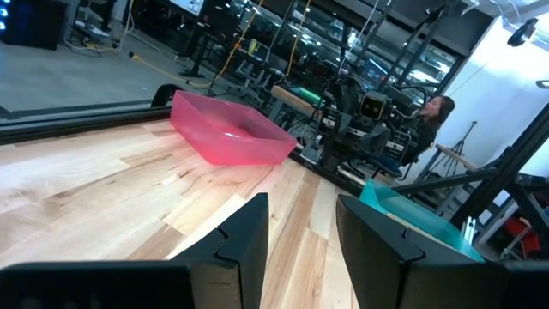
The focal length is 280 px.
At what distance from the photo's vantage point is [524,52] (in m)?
3.72

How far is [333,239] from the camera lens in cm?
48.7

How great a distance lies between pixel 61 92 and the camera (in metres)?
2.10

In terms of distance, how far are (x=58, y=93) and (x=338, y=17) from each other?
3.65m

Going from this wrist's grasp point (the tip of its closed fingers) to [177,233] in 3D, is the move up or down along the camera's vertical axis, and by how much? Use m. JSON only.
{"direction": "down", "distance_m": 0.070}

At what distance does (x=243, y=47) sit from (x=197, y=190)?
12.138ft

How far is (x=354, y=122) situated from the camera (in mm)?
576

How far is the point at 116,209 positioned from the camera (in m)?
0.31

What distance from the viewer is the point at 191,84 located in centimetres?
382.4

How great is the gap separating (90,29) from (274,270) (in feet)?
13.25

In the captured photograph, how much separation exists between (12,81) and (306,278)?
2.53 meters

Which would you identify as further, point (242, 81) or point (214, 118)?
point (242, 81)

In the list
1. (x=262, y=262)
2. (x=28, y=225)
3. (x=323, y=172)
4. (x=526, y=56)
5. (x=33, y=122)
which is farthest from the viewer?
(x=526, y=56)

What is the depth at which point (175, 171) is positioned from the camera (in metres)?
0.43

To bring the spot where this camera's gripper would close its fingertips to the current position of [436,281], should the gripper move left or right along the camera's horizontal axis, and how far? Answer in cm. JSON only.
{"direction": "right", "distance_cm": 1.8}

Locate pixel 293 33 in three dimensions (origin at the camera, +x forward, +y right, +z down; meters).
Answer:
(4.068, 0.240, -1.809)

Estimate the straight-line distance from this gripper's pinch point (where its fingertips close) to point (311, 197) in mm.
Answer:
498

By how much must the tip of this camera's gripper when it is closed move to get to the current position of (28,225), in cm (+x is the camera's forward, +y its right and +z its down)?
(13.4, -23.0, 4.1)

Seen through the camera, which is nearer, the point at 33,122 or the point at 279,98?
the point at 33,122

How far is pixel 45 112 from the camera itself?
5.883 feet

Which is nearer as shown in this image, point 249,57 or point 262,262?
point 262,262

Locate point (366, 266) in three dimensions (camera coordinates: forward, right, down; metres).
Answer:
(0.078, 0.025, 0.031)

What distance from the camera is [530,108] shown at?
3.72 metres

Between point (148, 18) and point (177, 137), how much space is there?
4.91 metres

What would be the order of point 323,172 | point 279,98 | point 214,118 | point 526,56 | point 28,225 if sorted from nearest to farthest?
1. point 28,225
2. point 214,118
3. point 323,172
4. point 279,98
5. point 526,56

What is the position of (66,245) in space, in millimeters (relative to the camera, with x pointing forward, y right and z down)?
(243, -187, 78)

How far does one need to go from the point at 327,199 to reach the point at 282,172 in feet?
0.39
